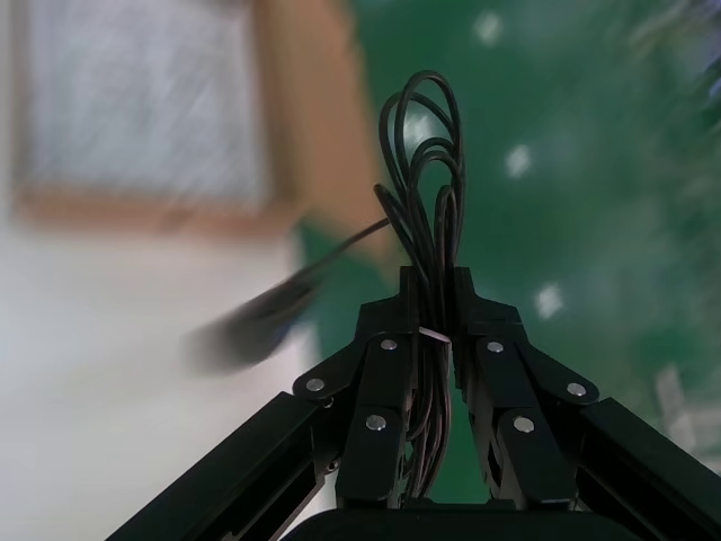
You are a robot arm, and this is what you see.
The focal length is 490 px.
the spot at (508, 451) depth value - 0.08 m
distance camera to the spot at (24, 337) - 0.29 m
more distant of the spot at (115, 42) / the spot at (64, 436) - The spot at (115, 42)
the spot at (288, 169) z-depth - 0.39 m
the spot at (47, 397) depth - 0.29 m
